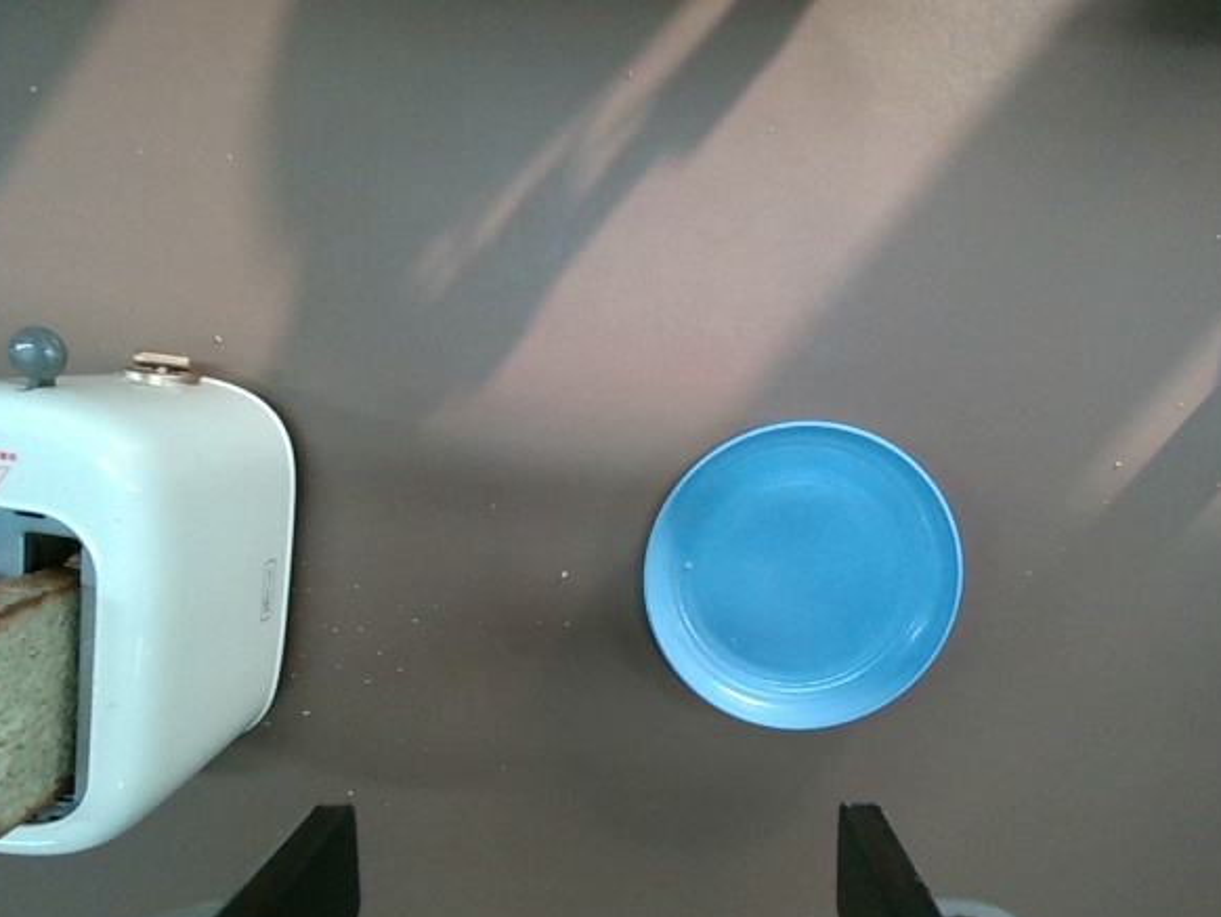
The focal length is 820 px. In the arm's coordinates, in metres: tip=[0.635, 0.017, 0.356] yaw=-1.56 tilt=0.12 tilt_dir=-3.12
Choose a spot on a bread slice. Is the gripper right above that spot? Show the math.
Bread slice: at (24, 613)
Going straight down, the gripper lands at: (636, 492)
Offset right in the picture: about -0.256 m
Offset up in the picture: about -0.013 m
Picture right, in the arm's axes = (cos(yaw), sin(yaw)) = (cos(-1.56), sin(-1.56)) = (0.011, -1.000)
Picture up, in the arm's axes = (-sin(yaw), cos(yaw)) = (1.000, 0.011)
Move = offset right * picture right + offset up * picture up = -0.256 * (0.011, -1.000) + (-0.013) * (1.000, 0.011) = (-0.016, 0.256) m
Goal = tip + move = (0.635, 0.017) + (-0.016, 0.256) = (0.619, 0.273) m
Length of the move = sqrt((-0.016)^2 + 0.256^2) = 0.256 m
Lined up (within 0.02 m)? 0.256 >= 0.02, so no
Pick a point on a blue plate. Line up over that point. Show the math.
Blue plate: at (806, 550)
Going straight down, the gripper lands at: (636, 492)
Offset right in the picture: about 0.109 m
Offset up in the picture: about -0.039 m
Picture right, in the arm's axes = (cos(yaw), sin(yaw)) = (cos(-1.56), sin(-1.56)) = (0.011, -1.000)
Picture up, in the arm's axes = (-sin(yaw), cos(yaw)) = (1.000, 0.011)
Move = offset right * picture right + offset up * picture up = 0.109 * (0.011, -1.000) + (-0.039) * (1.000, 0.011) = (-0.038, -0.109) m
Goal = tip + move = (0.635, 0.017) + (-0.038, -0.109) = (0.597, -0.092) m
Length of the move = sqrt((-0.038)^2 + (-0.109)^2) = 0.115 m
Already lined up (within 0.02 m)? 0.115 >= 0.02, so no
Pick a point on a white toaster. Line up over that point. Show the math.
White toaster: at (154, 471)
Going straight down, the gripper lands at: (636, 492)
Offset right in the picture: about -0.215 m
Offset up in the picture: about 0.041 m
Picture right, in the arm's axes = (cos(yaw), sin(yaw)) = (cos(-1.56), sin(-1.56)) = (0.011, -1.000)
Picture up, in the arm's axes = (-sin(yaw), cos(yaw)) = (1.000, 0.011)
Move = offset right * picture right + offset up * picture up = -0.215 * (0.011, -1.000) + 0.041 * (1.000, 0.011) = (0.039, 0.215) m
Goal = tip + move = (0.635, 0.017) + (0.039, 0.215) = (0.674, 0.232) m
Length of the move = sqrt(0.039^2 + 0.215^2) = 0.219 m
Already lined up (within 0.02 m)? 0.219 >= 0.02, so no
